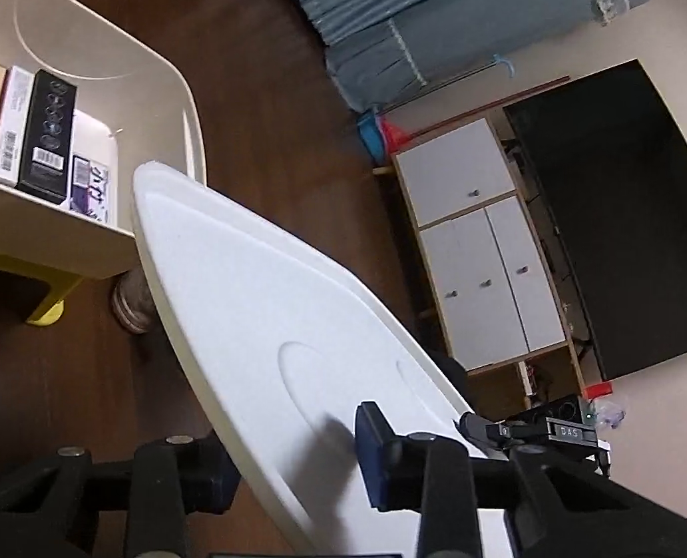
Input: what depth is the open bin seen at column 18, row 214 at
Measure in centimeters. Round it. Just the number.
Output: 30
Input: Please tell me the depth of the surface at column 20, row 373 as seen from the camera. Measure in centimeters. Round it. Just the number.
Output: 49
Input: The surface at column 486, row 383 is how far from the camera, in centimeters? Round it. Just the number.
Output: 183
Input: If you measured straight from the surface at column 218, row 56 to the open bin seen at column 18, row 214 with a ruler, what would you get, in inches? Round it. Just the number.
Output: 43
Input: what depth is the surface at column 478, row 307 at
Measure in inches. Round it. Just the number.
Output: 71
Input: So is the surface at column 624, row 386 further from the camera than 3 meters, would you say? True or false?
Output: false
